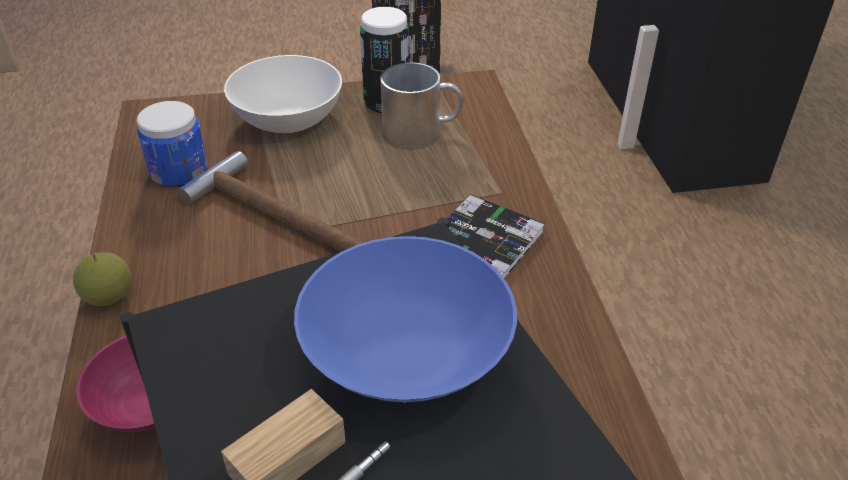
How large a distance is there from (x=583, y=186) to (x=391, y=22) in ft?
4.654

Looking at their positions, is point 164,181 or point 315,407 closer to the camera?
point 315,407

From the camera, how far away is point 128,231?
42.53 inches

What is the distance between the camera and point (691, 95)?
2.283 metres

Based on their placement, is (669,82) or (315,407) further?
(669,82)

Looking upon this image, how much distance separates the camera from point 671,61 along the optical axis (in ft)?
7.819

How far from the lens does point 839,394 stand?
1.901 meters

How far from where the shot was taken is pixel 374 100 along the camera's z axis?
4.201 ft

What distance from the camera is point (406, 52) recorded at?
4.078 ft

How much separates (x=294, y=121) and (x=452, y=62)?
198.4 cm

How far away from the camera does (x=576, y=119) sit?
2.789 m

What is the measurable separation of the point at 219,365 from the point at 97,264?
370 mm

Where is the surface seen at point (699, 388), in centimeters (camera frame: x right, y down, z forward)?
(65.9, 35.5, 191.3)

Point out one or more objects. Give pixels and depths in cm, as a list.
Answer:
- block (287, 442): 56.4 cm
- jar (171, 143): 110.1 cm

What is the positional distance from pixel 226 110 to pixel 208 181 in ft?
0.725

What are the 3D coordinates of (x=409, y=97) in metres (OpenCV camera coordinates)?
(-0.021, -0.207, 1.161)

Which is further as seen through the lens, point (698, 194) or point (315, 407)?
point (698, 194)

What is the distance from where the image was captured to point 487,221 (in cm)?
107.7
